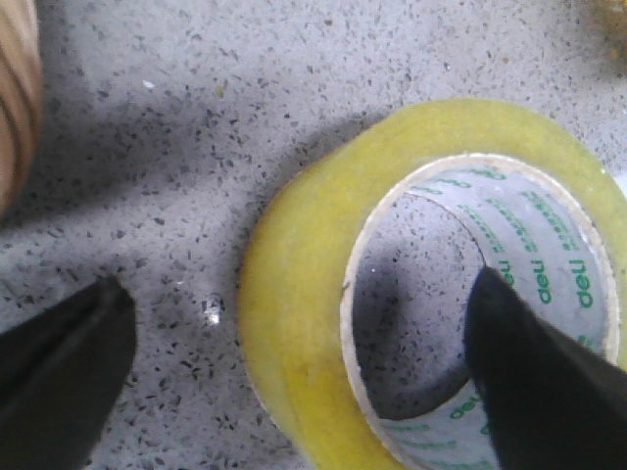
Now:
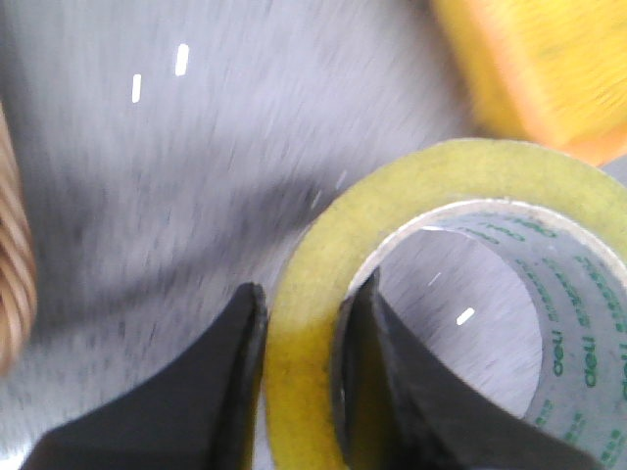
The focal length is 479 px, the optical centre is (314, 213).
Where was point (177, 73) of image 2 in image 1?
out of view
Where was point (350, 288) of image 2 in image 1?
moved
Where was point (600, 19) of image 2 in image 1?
out of view
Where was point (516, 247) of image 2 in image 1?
moved
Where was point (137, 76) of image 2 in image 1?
out of view
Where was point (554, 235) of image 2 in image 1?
moved
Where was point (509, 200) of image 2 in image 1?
moved
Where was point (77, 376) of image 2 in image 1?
hidden
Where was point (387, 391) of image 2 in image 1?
on the gripper
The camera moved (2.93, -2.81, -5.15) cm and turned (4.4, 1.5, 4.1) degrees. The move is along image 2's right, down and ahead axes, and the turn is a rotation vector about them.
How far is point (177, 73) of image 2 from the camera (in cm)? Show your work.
In image 1: out of view, so can't triangulate
Estimated depth ≈ 21.7 cm
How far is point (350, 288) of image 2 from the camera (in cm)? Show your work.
In image 1: it moved, so can't triangulate
Estimated depth ≈ 11.3 cm
